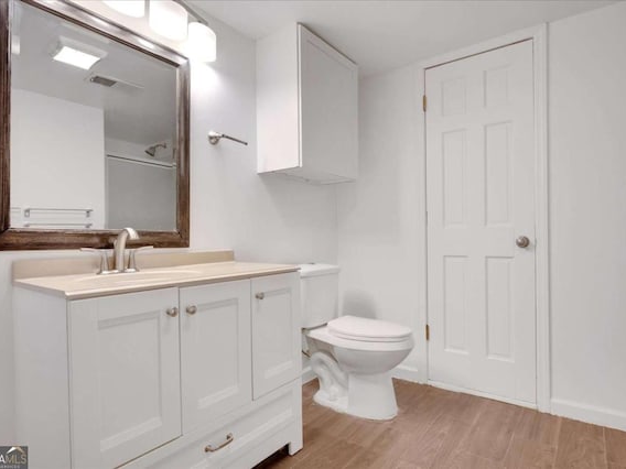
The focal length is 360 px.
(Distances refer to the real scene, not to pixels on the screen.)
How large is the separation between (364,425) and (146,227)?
144 cm

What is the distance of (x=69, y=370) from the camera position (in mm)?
911

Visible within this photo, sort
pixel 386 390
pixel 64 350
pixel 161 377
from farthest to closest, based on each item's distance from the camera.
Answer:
pixel 386 390, pixel 161 377, pixel 64 350

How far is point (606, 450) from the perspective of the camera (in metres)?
1.63

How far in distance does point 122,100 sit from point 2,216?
0.65 metres

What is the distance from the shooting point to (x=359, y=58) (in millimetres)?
2372

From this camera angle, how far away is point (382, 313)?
260 centimetres

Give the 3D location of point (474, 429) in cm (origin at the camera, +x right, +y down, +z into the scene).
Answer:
(80, 97, 182)

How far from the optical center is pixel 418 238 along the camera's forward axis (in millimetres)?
2434

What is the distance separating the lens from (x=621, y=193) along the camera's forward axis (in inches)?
71.3

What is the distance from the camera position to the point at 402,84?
2.51m

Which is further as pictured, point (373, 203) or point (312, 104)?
point (373, 203)

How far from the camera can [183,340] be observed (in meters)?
1.15

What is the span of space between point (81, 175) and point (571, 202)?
2.32 m

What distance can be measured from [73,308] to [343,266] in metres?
2.06

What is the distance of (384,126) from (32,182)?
2.08 meters

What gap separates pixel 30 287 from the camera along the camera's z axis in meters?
1.07

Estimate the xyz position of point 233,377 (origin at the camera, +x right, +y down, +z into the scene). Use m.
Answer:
(-0.29, 0.52, 1.32)

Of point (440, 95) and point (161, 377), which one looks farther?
point (440, 95)

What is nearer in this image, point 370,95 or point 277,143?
point 277,143

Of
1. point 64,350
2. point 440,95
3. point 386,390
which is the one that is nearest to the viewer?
point 64,350

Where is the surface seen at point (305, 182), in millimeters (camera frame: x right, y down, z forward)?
(-49, -357, 2488)

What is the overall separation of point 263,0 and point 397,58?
101 centimetres
